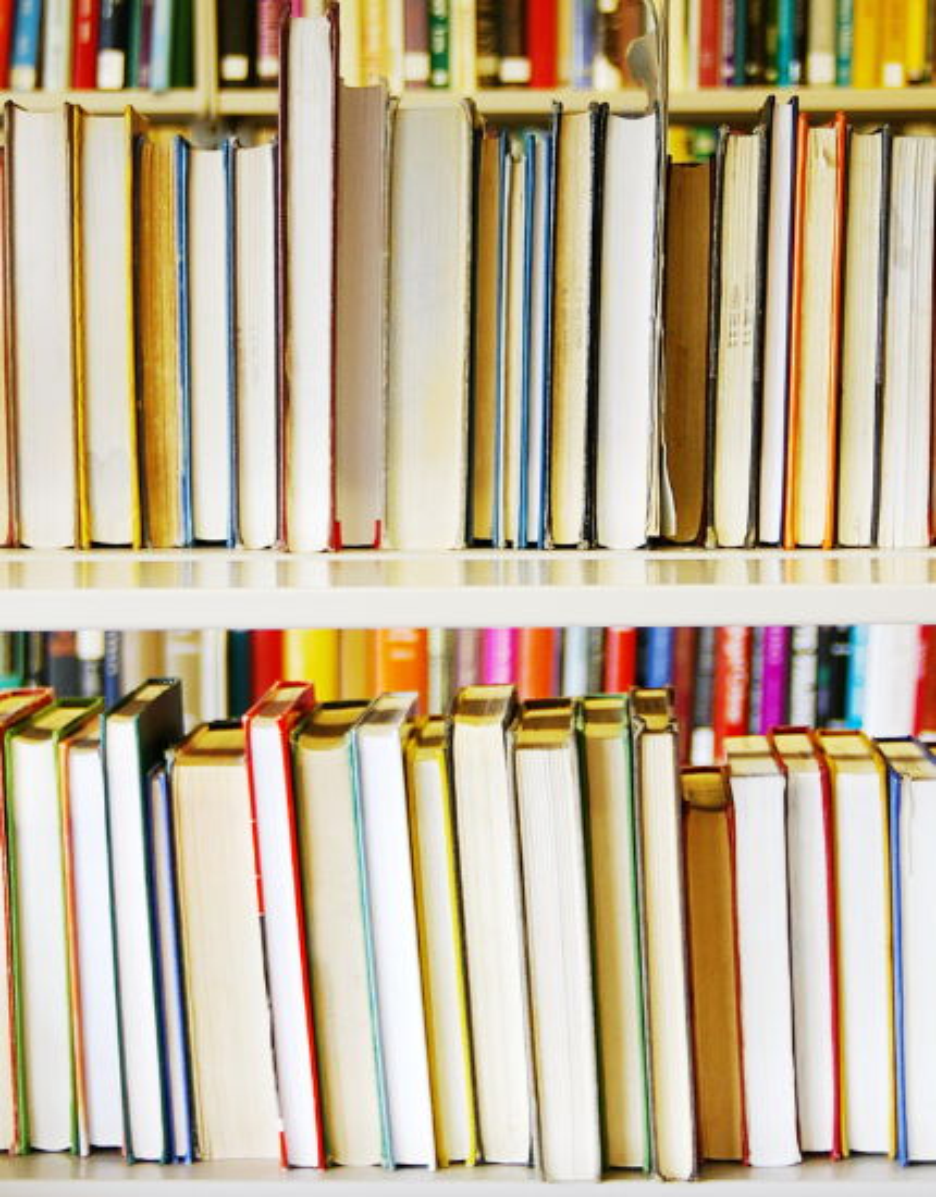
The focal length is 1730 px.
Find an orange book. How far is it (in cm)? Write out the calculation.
Location: (815, 331)
Opposite edges: (806, 545), (823, 127)
Apparent size = √((823 − 806)² + (545 − 127)²) = 418 px
Actual size ≈ 21.9 cm
Distance = focal length × actual size ÷ apparent size = 1730 × 21.9 ÷ 418 = 90.6 cm
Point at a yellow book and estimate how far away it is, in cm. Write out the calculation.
Location: (442, 941)
Opposite edges: (425, 719), (456, 1158)
Apparent size = √((456 − 425)² + (1158 − 719)²) = 440 px
Actual size ≈ 22.5 cm
Distance = focal length × actual size ÷ apparent size = 1730 × 22.5 ÷ 440 = 88.5 cm
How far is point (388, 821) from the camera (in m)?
0.867
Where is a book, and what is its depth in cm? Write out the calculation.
Location: (308, 279)
Opposite edges: (308, 18), (308, 549)
Apparent size = 549 − 18 = 531 px
Actual size ≈ 27.1 cm
Distance = focal length × actual size ÷ apparent size = 1730 × 27.1 ÷ 531 = 88.3 cm
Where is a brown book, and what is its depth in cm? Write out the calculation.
Location: (159, 342)
Opposite edges: (155, 142), (164, 547)
Apparent size = √((164 − 155)² + (547 − 142)²) = 405 px
Actual size ≈ 21.4 cm
Distance = focal length × actual size ÷ apparent size = 1730 × 21.4 ÷ 405 = 91.4 cm
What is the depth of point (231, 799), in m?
0.872
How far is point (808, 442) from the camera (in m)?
0.912
